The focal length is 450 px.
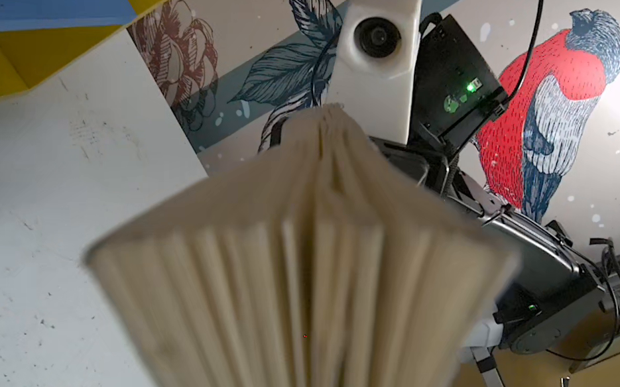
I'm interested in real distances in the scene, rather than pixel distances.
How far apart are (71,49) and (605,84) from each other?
2.372ft

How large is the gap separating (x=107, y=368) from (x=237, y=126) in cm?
47.6

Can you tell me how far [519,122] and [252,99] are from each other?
1.436 feet

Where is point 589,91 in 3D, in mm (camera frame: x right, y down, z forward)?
(429, -143, 701)

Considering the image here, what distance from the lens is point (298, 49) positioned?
0.74 meters

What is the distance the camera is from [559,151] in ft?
2.42

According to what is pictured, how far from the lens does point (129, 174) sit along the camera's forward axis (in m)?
0.56

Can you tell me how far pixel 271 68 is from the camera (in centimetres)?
75.4

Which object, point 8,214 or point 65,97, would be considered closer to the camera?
point 8,214

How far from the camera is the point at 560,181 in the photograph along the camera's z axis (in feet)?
2.48

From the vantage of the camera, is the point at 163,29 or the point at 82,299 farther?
the point at 163,29

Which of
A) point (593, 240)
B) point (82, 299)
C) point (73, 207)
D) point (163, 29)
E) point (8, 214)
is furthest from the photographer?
point (163, 29)

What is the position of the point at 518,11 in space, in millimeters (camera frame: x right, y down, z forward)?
(305, -246, 677)

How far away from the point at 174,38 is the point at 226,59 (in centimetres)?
9.3

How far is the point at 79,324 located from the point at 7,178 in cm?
13.3

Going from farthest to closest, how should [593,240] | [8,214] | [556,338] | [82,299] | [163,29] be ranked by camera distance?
[163,29], [593,240], [556,338], [82,299], [8,214]

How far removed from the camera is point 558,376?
908 millimetres

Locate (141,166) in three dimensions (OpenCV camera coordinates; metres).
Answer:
(-0.218, -0.031, 0.585)

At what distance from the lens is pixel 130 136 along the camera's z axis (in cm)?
59.5

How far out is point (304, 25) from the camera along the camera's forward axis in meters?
0.73

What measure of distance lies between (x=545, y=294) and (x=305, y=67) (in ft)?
1.56

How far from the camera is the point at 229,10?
28.95 inches

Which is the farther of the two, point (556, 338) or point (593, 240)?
point (593, 240)
